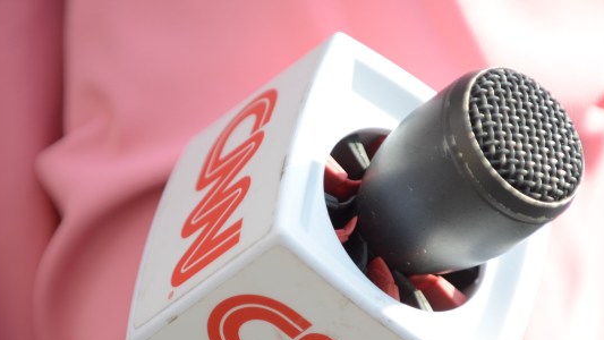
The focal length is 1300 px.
From the camera's viewpoint, is the microphone closer in than point (109,328)? Reply YES or NO.
YES

From the camera's viewpoint, is point (30,247) closer in than the microphone mesh grille? Reply YES or NO.
NO

From the camera's viewpoint, is point (133,91) closer in than the black microphone head at (470,173)? Reply YES or NO.
NO

Tell me how far into the scene point (519,128) sits, measured from the camera. In mm, please. A rough figure will do. Number only.
309

Distance, the black microphone head at (470,173) to the microphone at (330,274) in mm? A rough figure will do. Number only.
45

how far away is point (109,328) from the microphone mesh grille at (525,135)
In mm, please. A rough figure will do. Number only.
183

